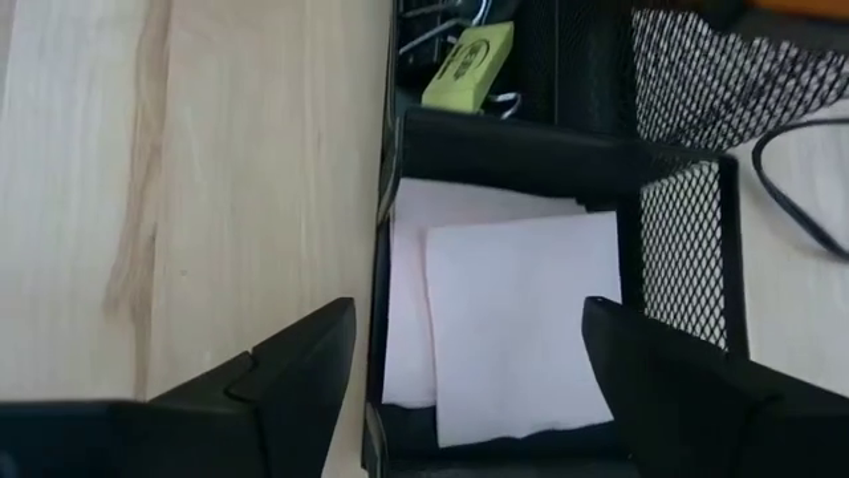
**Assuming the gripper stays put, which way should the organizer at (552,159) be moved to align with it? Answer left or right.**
left

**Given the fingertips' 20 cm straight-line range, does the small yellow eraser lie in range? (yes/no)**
yes

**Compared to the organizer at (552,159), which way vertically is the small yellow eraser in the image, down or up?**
up

